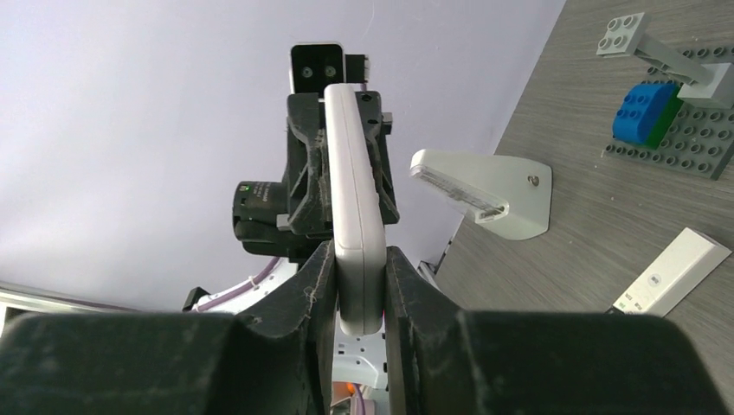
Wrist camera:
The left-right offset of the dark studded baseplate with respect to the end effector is 12.4 in to the right.
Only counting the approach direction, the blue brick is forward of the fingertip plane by 9.8 in.
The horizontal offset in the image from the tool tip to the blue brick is 11.3 in to the right.
